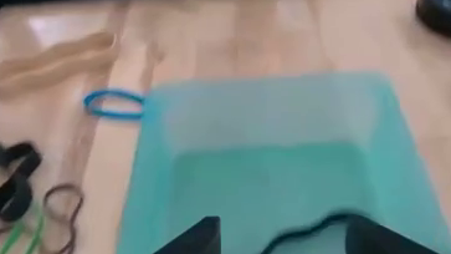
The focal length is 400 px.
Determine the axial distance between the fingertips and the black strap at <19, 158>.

23.3cm

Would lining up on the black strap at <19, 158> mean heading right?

No

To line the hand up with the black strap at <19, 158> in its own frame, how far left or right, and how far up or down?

20.8cm to the left, then 6.4cm down

